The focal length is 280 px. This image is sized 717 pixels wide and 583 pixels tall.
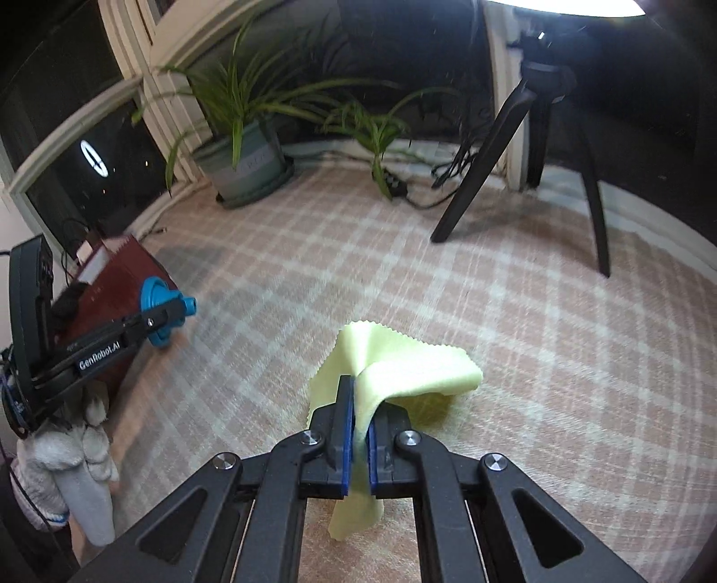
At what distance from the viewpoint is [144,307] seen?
0.600 feet

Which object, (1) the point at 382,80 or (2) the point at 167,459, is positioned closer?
(2) the point at 167,459

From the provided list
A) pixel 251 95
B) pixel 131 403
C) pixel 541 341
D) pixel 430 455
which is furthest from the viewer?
pixel 251 95

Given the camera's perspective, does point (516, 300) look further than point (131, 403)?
No

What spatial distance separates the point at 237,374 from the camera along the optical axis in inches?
8.17

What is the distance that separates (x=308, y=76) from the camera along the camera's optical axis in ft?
1.00

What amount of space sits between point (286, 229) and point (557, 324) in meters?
0.30

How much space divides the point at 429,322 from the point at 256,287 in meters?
0.17

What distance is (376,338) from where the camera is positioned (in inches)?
5.25

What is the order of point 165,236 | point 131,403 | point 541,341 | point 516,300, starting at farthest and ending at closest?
point 165,236 > point 131,403 > point 516,300 > point 541,341

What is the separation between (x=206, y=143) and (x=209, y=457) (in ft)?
1.57

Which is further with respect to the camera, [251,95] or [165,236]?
[165,236]

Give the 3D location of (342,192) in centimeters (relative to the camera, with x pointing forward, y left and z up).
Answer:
(33.8, 2.3, 15.6)

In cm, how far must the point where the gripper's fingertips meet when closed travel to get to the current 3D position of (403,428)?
4.6

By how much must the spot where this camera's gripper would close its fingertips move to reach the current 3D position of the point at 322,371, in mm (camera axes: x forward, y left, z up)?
(22, 22, 3)

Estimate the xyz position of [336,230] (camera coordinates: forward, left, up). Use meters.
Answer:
(0.289, 0.025, 0.088)

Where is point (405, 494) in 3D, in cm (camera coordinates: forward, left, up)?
(6.5, -1.3, -5.1)

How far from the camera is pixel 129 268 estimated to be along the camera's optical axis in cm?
23.1

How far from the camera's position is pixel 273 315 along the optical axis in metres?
0.24

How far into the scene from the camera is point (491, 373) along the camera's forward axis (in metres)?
0.16

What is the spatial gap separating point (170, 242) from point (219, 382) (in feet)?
1.15

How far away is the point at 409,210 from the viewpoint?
0.926ft

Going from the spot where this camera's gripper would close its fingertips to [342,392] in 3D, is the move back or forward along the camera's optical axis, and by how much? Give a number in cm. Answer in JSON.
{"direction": "back", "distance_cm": 2.4}

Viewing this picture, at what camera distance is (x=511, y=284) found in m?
0.20

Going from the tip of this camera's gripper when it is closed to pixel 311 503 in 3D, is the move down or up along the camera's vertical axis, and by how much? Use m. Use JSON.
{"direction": "down", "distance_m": 0.081}

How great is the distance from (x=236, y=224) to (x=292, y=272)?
173 mm

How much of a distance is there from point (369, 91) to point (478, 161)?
0.20m
